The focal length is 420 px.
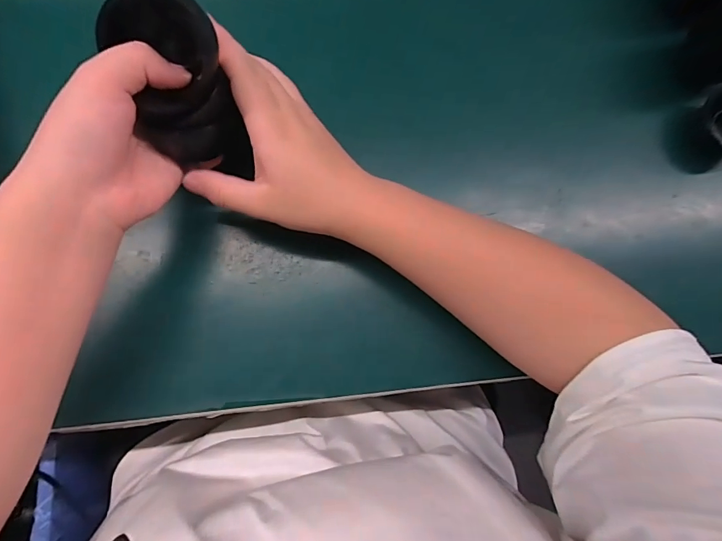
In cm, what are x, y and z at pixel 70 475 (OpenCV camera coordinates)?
(-30.9, 21.8, 43.9)

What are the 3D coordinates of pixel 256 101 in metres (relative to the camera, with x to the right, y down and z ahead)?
(-0.062, -0.100, 0.247)

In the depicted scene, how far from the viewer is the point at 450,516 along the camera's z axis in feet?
0.704

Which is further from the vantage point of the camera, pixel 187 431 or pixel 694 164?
pixel 187 431

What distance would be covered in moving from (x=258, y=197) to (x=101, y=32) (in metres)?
0.115

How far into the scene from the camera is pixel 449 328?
307 millimetres

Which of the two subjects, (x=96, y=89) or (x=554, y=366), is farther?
(x=554, y=366)

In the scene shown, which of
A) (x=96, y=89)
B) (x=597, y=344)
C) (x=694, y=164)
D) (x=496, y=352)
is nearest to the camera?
(x=96, y=89)

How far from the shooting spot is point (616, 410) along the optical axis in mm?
233

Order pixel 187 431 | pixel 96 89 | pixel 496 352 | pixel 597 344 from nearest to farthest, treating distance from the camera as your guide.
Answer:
pixel 96 89, pixel 597 344, pixel 496 352, pixel 187 431

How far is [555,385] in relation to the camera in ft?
0.912

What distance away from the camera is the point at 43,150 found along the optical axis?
0.201 metres

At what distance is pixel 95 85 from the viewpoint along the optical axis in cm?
20.6

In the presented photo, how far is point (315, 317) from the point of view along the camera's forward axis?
319 millimetres

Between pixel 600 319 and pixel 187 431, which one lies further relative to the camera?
pixel 187 431

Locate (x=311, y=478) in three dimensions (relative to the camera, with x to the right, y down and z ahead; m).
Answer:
(-0.031, 0.131, 0.263)

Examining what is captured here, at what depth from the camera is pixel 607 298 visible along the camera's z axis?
26.3 centimetres

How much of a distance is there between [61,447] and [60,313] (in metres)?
0.312

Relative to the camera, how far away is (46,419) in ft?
0.807

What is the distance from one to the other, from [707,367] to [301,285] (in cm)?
25.8

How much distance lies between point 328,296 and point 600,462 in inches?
7.78

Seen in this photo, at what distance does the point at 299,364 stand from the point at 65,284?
0.524 ft

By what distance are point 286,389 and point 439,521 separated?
0.143 metres
